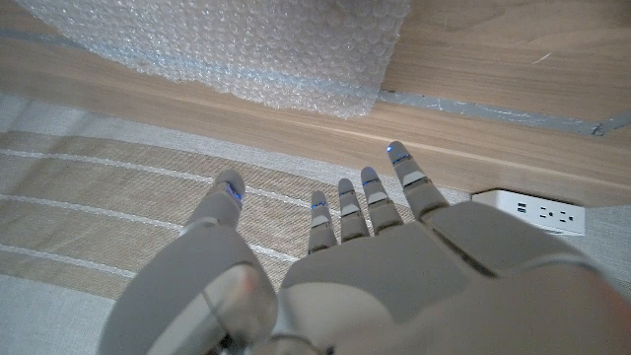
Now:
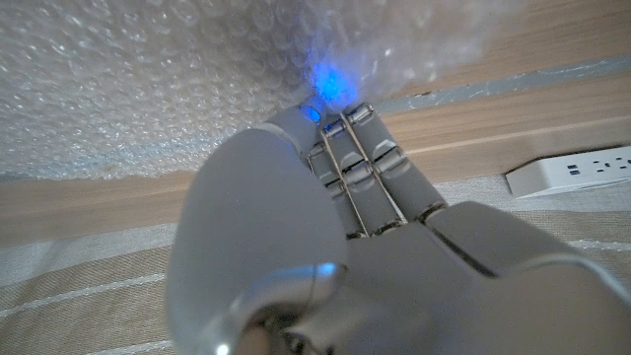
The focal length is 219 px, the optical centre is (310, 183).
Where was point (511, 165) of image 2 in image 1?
[478, 187]
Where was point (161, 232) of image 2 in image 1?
[174, 136]
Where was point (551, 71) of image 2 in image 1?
[487, 108]
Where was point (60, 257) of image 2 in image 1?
[90, 127]
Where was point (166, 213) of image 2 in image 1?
[182, 121]
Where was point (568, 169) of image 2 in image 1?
[518, 205]
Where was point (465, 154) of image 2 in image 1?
[434, 159]
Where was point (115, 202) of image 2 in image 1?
[146, 95]
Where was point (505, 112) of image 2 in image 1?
[459, 131]
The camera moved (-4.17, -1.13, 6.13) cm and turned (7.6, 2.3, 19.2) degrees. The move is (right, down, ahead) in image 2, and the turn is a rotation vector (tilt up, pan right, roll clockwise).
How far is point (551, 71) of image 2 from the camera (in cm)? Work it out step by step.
Same point in image 1: (487, 108)
Lens distortion: small, but non-square pixels can throw off triangulation
Estimated depth ~ 15.5 cm
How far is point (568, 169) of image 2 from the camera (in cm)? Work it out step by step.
Same point in image 1: (518, 205)
Lens distortion: small
Corrected for the turn = (518, 205) rotated by (-7.6, -2.3, -19.2) degrees = (503, 166)
Disparity in x = 503 - 568 = -65 px
Pixels from centre = 503 - 310 = 193 px
Depth = (focal length * move right - pixels from centre * move ahead) / disparity = (219 * (-4.17) - 193 * 6.13) / (-65) = (-913.23 - 1183.09) / (-65) = -2096.32 / (-65) = 32.3 cm
